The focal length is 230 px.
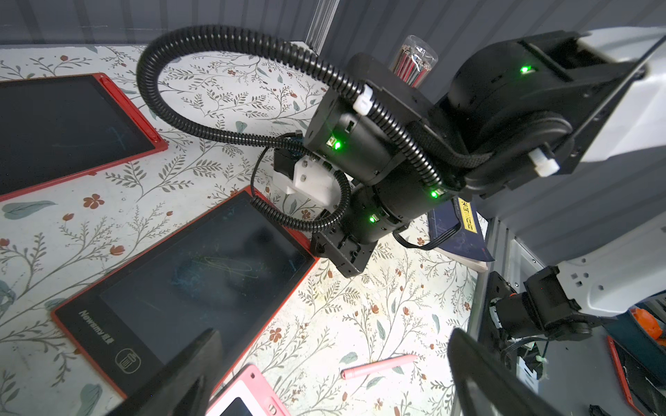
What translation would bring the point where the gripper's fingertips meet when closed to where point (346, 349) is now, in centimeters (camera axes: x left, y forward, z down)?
(-1.6, 19.0, 11.2)

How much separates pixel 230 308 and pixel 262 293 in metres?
0.036

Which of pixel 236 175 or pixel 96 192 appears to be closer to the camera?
pixel 96 192

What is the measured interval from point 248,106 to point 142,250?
0.954 ft

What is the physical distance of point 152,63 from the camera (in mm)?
130

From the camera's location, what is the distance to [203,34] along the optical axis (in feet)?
0.389

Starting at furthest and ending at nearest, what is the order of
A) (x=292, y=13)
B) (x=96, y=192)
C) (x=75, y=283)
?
(x=292, y=13)
(x=96, y=192)
(x=75, y=283)

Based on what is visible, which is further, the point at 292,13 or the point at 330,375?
the point at 292,13

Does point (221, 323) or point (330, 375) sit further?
point (330, 375)

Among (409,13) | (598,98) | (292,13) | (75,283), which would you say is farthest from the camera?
(292,13)

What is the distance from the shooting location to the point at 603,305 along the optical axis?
285mm

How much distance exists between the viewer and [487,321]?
41.2 cm

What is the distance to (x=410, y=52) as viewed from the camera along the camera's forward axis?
1.312ft

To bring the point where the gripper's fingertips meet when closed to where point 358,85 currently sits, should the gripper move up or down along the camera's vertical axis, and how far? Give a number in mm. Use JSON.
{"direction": "up", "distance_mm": 112}

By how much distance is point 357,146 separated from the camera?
5.78 inches

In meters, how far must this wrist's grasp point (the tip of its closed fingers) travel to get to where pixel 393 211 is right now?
0.118

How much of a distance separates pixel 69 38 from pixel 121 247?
0.350 m

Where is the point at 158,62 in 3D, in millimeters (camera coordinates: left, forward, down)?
(97, 129, -75)

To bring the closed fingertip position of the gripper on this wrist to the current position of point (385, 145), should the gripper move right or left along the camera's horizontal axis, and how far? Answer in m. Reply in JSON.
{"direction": "right", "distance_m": 0.034}

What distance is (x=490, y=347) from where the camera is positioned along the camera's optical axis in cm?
38.6

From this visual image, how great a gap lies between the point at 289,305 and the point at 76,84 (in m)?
0.384

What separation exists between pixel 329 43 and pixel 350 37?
80 mm

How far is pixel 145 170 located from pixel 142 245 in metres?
0.096

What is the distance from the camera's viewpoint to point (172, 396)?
2.66 inches

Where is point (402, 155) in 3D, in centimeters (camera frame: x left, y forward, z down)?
(-4.5, 15.2, -3.1)

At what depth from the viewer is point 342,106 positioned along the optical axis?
0.137m

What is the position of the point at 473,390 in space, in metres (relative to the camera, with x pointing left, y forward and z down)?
(-0.049, 0.081, 0.060)
